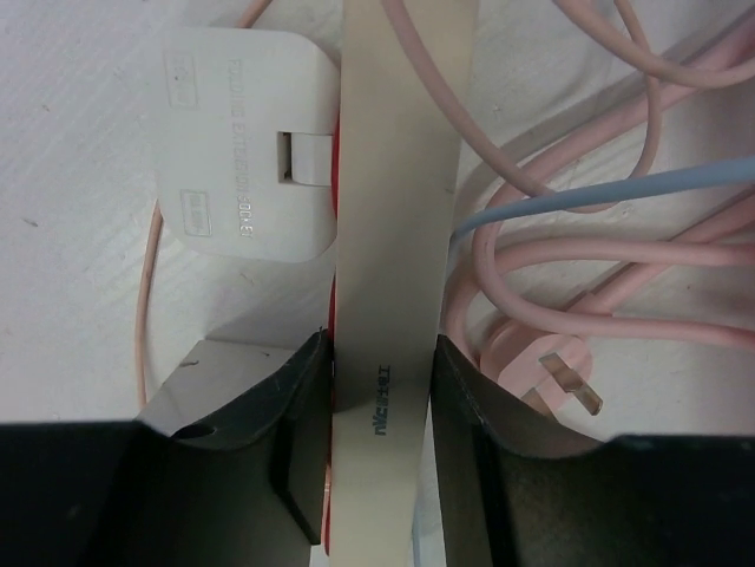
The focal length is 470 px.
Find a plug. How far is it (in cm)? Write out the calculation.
Location: (544, 366)
Edges: (480, 356), (587, 383)
Span in the image = √((587 - 480)² + (383 - 356)²) = 110 px
True span ≈ 3.7 cm
Depth = focal length · true span / span in the image = 470 · 3.7 / 110 = 15.8 cm
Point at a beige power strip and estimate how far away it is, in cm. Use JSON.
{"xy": [399, 147], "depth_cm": 10.0}
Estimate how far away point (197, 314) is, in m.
0.18
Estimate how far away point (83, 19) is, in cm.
14.0
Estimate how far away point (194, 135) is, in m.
0.13
